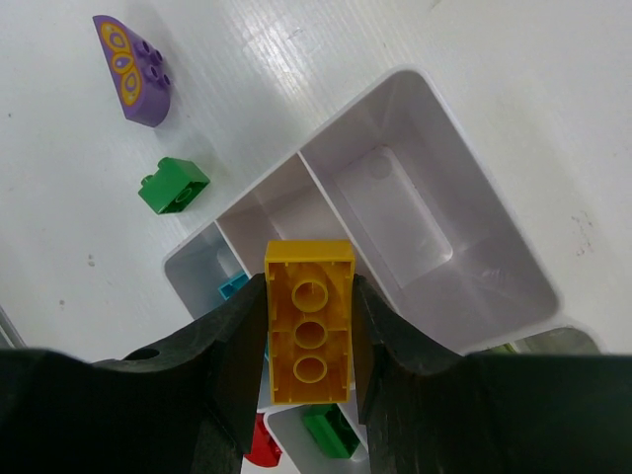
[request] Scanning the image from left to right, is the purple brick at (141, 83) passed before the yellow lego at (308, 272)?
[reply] Yes.
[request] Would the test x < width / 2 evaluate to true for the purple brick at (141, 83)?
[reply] Yes.
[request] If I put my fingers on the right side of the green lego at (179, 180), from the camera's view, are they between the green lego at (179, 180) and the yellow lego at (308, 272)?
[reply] Yes.
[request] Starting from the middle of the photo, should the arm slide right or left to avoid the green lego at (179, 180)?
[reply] Right.
